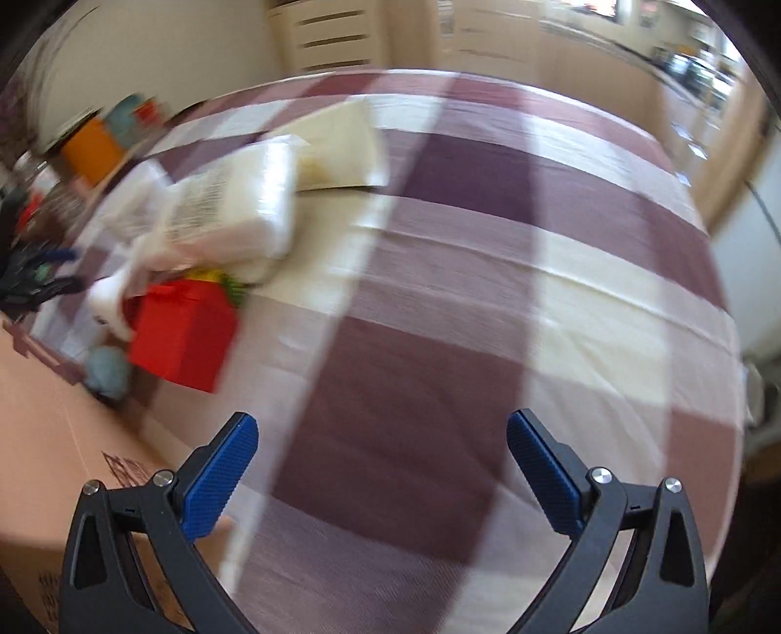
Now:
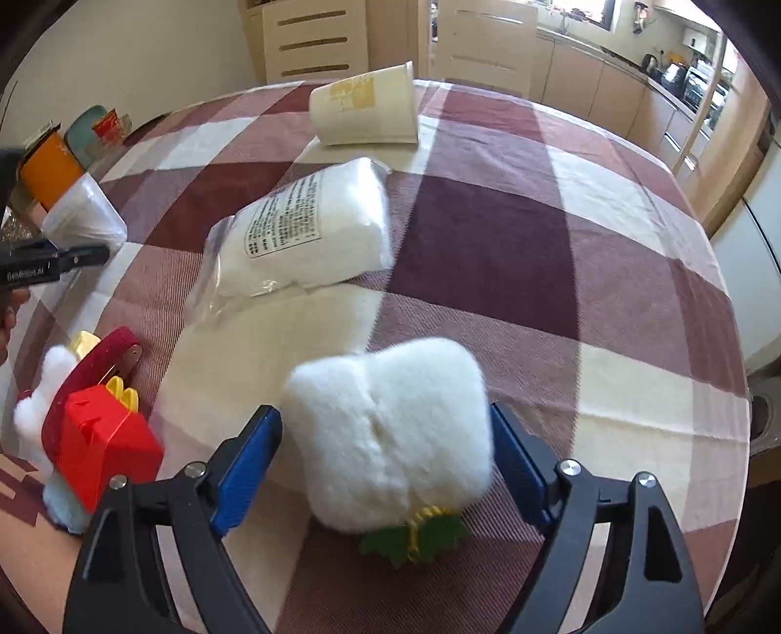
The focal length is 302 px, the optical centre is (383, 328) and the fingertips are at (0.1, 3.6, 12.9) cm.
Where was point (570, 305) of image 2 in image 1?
[535, 208]
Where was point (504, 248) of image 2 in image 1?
[484, 175]
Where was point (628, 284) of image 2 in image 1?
[592, 203]
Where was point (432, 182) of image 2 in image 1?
[431, 137]
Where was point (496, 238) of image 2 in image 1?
[477, 168]
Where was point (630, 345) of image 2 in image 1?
[592, 240]
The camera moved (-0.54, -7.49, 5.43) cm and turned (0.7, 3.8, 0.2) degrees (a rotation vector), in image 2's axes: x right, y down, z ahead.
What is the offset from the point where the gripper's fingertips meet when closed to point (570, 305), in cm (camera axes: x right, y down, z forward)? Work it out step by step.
In image 1: (535, 208)
Lens distortion: too large to triangulate
Depth by eye ≈ 14.8 cm
Right of the camera ≈ 10.7 cm
Down from the camera ≈ -1.3 cm
Offset = (right, down, depth) - fingertips = (10.7, -1.3, 14.8) - (0.1, 3.6, 12.9) = (10.6, -4.9, 1.9) cm
If I closed now, would that point be between the fingertips? no
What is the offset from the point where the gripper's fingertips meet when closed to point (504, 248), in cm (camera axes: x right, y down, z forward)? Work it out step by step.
In image 1: (484, 175)
Lens distortion: too large to triangulate
Depth by eye ≈ 16.6 cm
Right of the camera ≈ 7.3 cm
Down from the camera ≈ -4.7 cm
Offset = (right, down, depth) - fingertips = (7.3, -4.7, 16.6) - (0.1, 3.6, 12.9) = (7.2, -8.3, 3.7) cm
If I closed now, would that point be between the fingertips? no
